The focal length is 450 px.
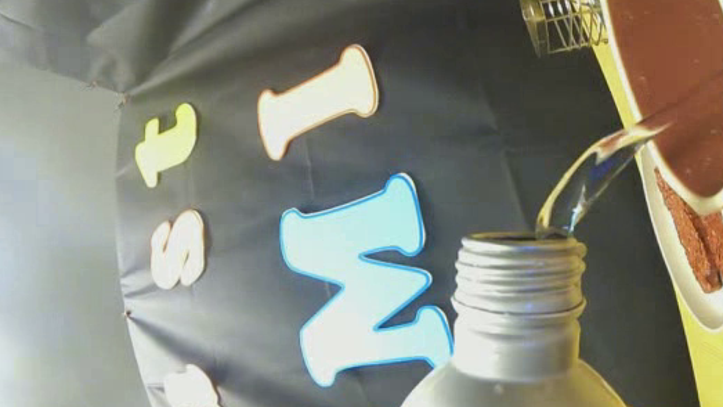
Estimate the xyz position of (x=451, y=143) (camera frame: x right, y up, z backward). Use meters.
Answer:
(0.134, 0.106, -0.680)

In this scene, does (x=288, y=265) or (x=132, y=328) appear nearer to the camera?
(x=288, y=265)

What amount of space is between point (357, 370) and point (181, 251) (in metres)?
0.53

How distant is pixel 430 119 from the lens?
0.71 m

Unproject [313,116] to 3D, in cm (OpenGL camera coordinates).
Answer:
(-9.7, 18.2, -84.0)

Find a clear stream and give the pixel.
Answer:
[596,177]

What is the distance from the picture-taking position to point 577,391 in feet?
0.27

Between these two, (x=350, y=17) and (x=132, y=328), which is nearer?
(x=350, y=17)

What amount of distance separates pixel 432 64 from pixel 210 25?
639 mm

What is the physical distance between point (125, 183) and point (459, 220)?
1.02m

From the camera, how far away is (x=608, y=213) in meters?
0.54

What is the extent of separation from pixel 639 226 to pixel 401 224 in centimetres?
34.9

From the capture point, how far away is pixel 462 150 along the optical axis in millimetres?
668

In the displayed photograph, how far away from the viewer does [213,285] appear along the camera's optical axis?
0.90 m

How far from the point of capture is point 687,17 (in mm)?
81

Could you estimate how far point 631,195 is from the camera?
1.743 feet

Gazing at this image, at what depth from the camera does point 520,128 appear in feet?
2.06
